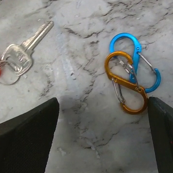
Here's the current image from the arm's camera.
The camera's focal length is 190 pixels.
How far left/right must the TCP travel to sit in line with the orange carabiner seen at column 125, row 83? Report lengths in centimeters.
Right 1.8 centimetres
